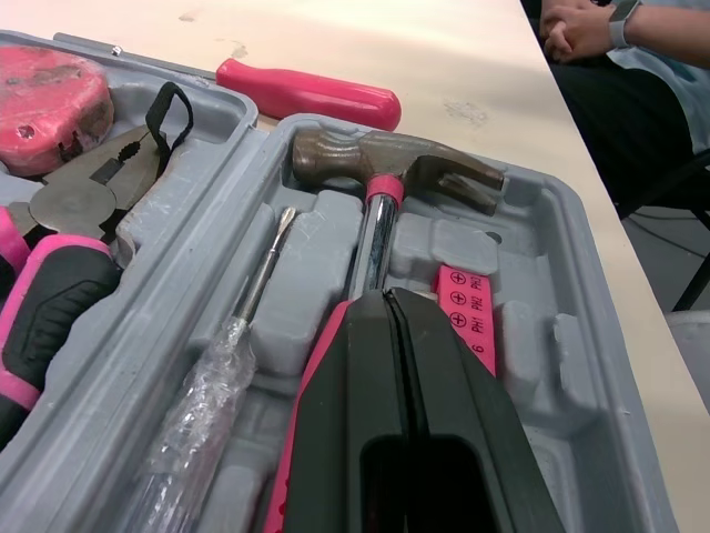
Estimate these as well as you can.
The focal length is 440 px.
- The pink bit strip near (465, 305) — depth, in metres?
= 0.125
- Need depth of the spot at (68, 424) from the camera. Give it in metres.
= 0.087
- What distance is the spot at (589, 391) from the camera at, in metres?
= 0.114
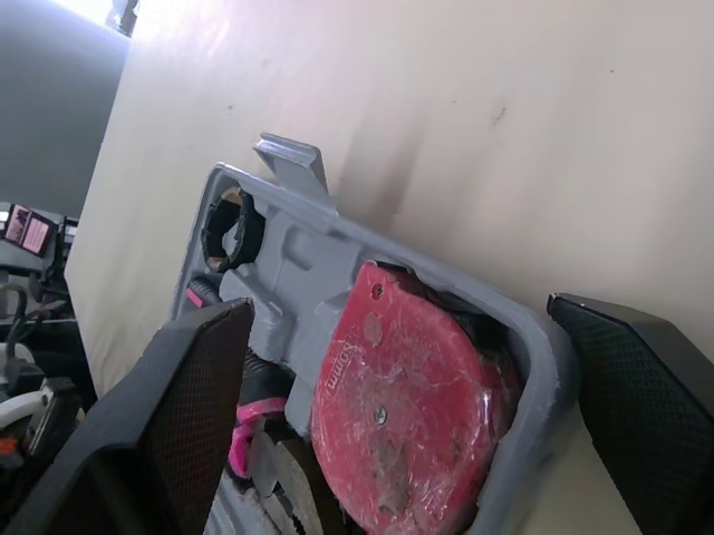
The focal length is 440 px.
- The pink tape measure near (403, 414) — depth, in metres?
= 0.102
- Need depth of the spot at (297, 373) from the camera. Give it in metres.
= 0.151
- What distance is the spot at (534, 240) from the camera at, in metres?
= 0.106
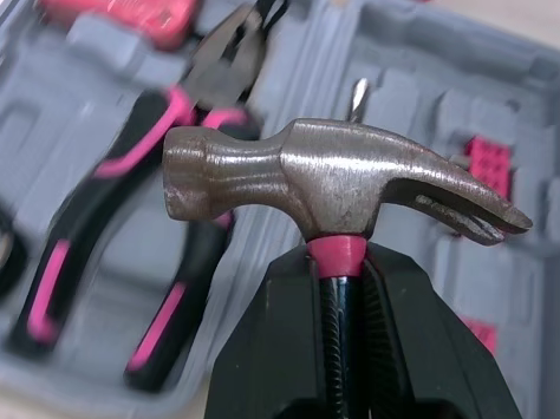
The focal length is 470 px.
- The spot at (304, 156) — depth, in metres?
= 0.097
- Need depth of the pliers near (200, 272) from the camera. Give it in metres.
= 0.160
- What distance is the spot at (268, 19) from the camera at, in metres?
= 0.212
